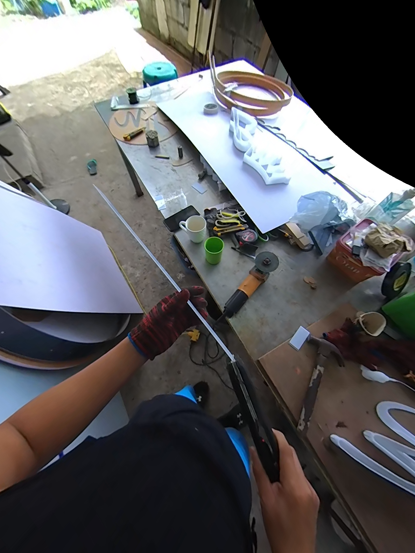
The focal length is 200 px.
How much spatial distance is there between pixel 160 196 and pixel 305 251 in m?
0.740

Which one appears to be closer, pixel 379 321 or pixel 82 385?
pixel 82 385

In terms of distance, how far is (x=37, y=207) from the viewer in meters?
1.221

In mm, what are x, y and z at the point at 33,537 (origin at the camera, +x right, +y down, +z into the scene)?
(-133, 200, 153)

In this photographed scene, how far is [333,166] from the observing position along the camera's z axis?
3.508 ft

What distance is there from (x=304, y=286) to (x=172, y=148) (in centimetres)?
104.8

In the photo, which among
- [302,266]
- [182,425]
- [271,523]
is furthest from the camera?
[302,266]

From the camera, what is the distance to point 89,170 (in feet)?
6.867

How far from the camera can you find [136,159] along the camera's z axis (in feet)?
3.672

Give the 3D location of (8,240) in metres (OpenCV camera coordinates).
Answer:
(-0.972, -0.176, 0.980)

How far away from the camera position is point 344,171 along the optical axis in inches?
42.04

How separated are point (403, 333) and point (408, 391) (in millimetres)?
185

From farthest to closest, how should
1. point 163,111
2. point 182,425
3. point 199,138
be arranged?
point 163,111 → point 199,138 → point 182,425

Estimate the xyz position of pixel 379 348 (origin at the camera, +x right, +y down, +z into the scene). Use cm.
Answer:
(56.5, 23.6, 65.6)

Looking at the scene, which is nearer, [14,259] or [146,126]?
[14,259]

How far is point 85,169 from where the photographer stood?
6.864ft

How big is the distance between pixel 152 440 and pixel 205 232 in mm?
727

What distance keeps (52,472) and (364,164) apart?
1569mm

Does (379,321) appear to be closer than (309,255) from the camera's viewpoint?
Yes

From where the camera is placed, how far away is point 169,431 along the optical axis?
36.3 cm

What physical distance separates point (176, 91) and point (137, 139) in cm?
58.4

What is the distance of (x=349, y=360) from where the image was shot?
0.665 metres

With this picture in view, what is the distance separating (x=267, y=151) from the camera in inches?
40.13
